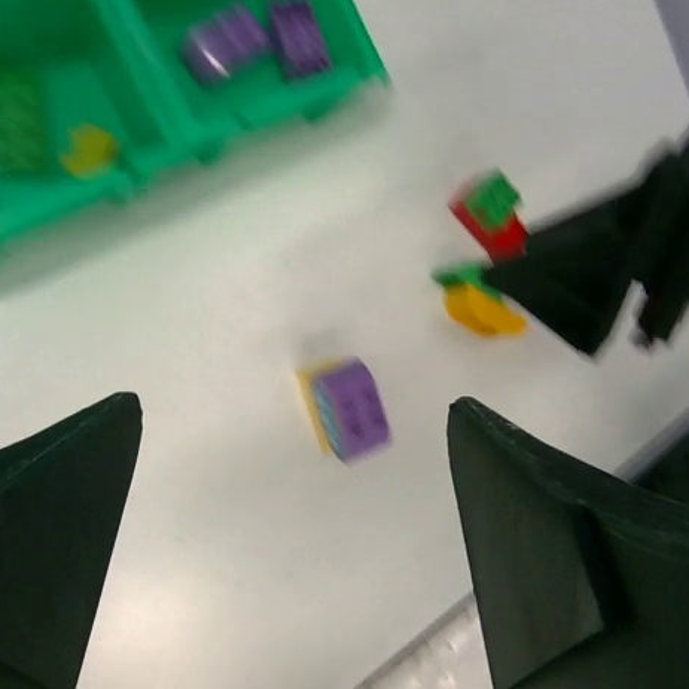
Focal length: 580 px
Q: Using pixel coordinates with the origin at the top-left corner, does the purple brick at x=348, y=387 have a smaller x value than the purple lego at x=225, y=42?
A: No
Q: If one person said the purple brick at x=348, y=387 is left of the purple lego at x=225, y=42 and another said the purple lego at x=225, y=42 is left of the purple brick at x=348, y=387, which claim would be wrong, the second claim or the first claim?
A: The first claim
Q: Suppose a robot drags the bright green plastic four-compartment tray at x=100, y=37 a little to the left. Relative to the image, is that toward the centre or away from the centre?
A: Away from the centre
